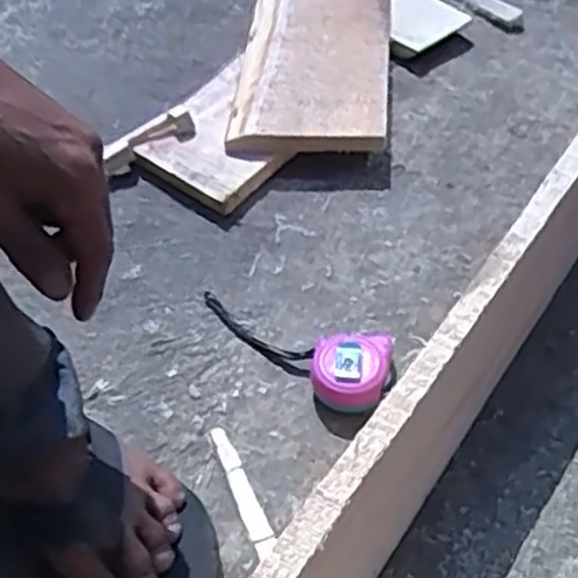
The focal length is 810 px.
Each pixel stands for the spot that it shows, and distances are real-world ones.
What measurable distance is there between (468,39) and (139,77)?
14.07 inches

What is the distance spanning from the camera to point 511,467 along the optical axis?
56.0 cm

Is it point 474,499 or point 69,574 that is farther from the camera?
point 474,499

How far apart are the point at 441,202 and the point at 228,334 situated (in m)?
0.238

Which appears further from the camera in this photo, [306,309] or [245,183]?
[245,183]

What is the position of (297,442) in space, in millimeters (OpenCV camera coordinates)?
(6, 114, 589)

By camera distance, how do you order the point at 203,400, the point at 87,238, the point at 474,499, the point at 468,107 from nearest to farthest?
the point at 87,238 < the point at 474,499 < the point at 203,400 < the point at 468,107

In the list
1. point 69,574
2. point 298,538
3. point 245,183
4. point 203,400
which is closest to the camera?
point 298,538

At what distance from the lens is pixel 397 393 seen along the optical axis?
1.409 ft

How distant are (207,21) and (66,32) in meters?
0.163

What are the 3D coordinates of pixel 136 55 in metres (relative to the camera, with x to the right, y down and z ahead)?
(-0.167, -0.254, 0.922)

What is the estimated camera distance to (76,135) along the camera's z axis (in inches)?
16.57

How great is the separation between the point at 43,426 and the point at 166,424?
11.7cm

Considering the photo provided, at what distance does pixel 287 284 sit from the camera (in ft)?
2.270

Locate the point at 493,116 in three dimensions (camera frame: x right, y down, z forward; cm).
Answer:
(20.4, -17.0, 81.3)

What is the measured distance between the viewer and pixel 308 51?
2.757 ft

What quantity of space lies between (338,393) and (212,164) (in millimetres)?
283

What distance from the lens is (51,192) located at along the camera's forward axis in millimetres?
415

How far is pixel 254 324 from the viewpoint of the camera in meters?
0.663

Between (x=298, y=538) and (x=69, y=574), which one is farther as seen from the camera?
(x=69, y=574)

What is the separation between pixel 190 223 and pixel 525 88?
0.371 meters

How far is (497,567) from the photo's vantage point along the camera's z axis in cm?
51.3

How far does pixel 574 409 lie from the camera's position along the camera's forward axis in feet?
1.920
